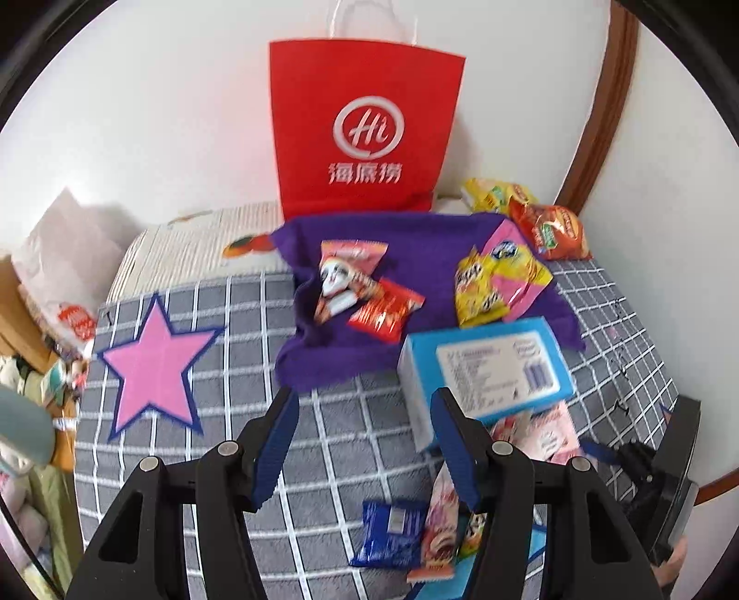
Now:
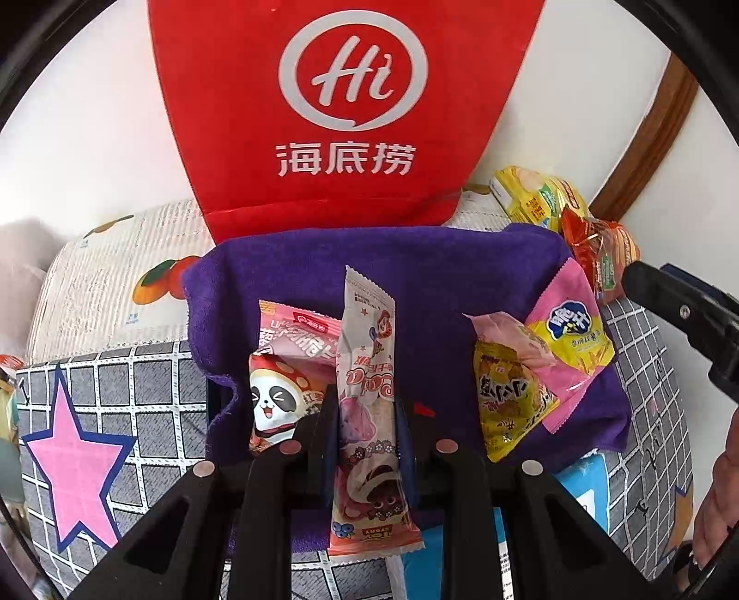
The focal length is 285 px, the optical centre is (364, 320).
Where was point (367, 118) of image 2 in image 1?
[375, 151]
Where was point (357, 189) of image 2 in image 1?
[371, 191]
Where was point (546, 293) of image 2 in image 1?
[490, 240]
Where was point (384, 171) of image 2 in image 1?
[386, 180]
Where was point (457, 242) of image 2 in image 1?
[431, 219]
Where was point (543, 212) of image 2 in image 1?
[494, 202]
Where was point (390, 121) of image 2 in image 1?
[387, 152]
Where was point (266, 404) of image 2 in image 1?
[331, 276]
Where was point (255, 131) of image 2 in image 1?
[319, 156]
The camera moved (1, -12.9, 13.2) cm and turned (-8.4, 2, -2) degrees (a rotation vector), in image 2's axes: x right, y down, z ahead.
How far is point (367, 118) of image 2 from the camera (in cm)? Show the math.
In image 1: (375, 151)
Lens distortion: too large to triangulate
Depth by eye ≈ 14.5 cm
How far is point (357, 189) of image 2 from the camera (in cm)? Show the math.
In image 1: (371, 191)
Lens distortion: too large to triangulate
Depth by eye ≈ 19.9 cm
